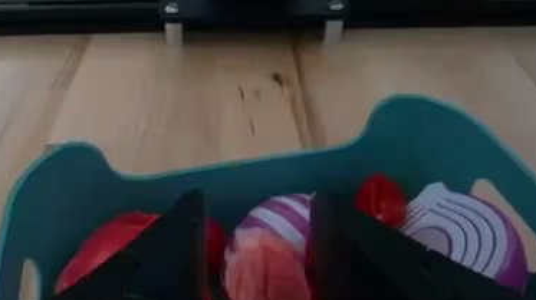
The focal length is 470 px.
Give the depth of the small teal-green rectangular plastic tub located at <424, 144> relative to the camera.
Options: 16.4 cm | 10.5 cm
16.4 cm
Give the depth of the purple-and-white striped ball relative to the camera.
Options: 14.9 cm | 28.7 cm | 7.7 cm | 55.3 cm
14.9 cm
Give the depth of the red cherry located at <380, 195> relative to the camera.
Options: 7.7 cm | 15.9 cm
15.9 cm
